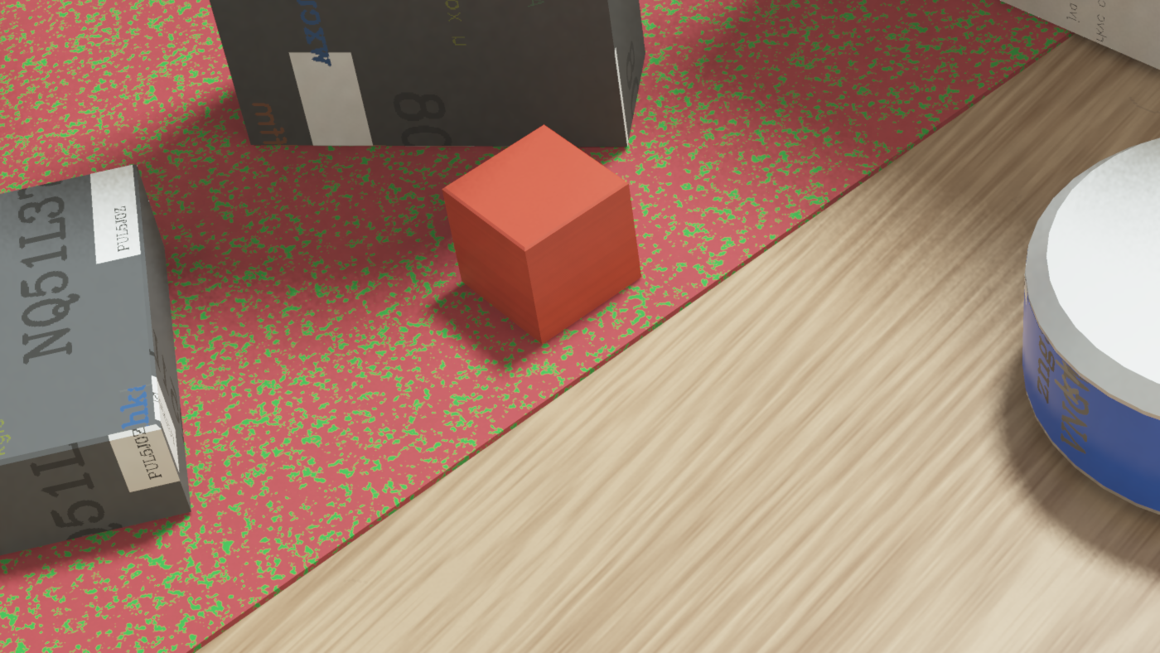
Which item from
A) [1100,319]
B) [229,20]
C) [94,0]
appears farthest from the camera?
[94,0]

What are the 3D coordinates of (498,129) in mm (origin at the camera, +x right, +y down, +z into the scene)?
(-19, -46, 535)

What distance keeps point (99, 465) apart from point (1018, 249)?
201mm

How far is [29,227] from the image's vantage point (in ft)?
1.63

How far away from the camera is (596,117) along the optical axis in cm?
52.8

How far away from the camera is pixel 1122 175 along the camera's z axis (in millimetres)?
459

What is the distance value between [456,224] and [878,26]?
0.13 m

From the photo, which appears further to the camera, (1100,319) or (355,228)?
(355,228)

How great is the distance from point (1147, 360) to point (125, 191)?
22.3cm

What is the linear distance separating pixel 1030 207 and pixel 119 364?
0.20 meters

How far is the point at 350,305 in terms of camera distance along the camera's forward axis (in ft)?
1.67

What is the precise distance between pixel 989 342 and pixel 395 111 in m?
0.15

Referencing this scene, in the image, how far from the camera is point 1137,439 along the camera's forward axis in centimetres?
42.6

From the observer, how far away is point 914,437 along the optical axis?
1.519 feet

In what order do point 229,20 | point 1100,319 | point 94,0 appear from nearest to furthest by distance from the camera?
1. point 1100,319
2. point 229,20
3. point 94,0

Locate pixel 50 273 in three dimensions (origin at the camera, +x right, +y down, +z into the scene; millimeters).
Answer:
(-113, -11, 486)

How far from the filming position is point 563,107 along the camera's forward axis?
52.8 centimetres

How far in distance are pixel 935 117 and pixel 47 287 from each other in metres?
0.20

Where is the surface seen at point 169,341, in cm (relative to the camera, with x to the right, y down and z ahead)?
(-8.9, 0.3, 49.7)

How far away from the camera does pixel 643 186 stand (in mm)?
524

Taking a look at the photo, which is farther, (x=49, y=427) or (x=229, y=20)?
(x=229, y=20)

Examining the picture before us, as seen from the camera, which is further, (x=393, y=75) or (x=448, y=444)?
(x=393, y=75)

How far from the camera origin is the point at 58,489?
45.7cm
